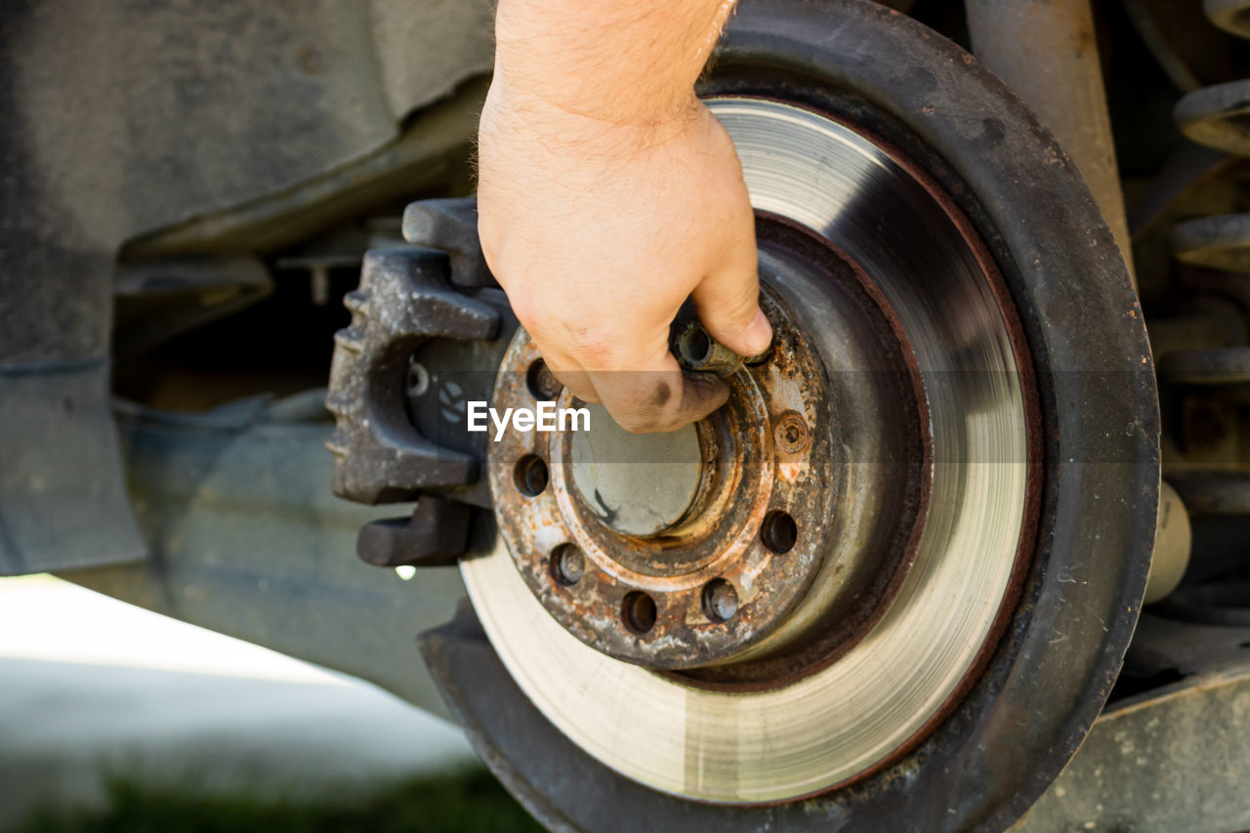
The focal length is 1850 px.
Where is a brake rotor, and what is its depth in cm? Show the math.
Location: (947, 543)
Edges: (657, 788), (947, 203)
Size in the image = sqrt((947 - 657)^2 + (788 - 203)^2) = 653 px
Physical size ≈ 26.0 cm
Distance from the camera = focal length * physical size / size in the image = 1850 * 26.0 / 653 = 73.7 cm
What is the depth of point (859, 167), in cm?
73.3
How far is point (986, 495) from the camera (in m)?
0.710
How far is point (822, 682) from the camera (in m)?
0.751
